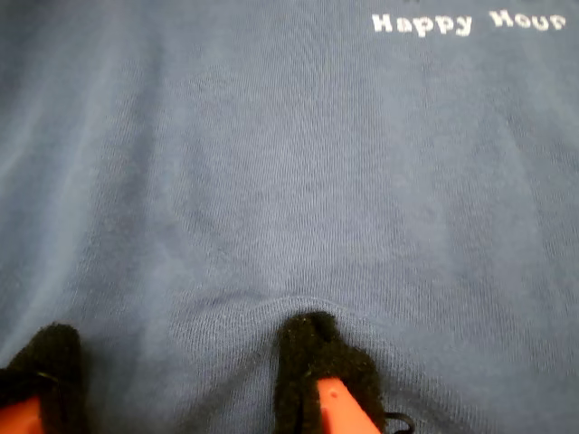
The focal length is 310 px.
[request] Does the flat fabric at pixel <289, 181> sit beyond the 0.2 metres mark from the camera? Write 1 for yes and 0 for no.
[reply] 0
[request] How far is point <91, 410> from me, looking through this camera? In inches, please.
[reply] 3.5 inches.
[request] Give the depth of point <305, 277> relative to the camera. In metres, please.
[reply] 0.098 metres.
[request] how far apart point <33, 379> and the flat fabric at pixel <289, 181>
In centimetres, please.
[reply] 9.2 centimetres.
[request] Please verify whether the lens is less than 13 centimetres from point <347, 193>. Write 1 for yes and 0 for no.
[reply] 1
